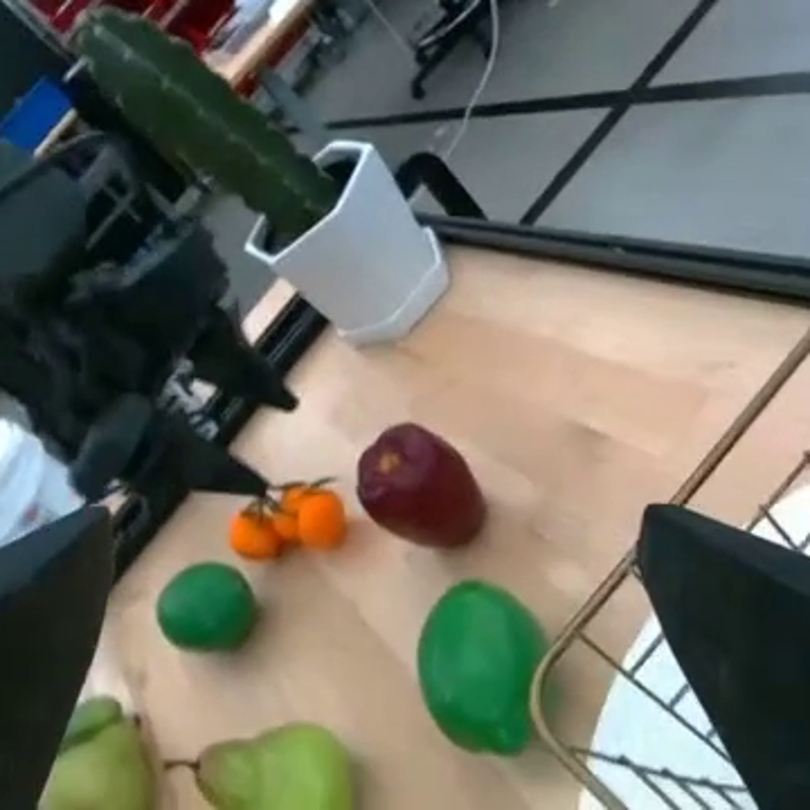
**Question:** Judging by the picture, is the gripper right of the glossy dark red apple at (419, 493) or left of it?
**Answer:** Left

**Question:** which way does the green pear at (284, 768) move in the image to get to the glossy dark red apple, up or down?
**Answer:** Up

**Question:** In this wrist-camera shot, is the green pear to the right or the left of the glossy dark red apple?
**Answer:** Left

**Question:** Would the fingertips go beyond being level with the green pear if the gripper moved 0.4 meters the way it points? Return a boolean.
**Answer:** True

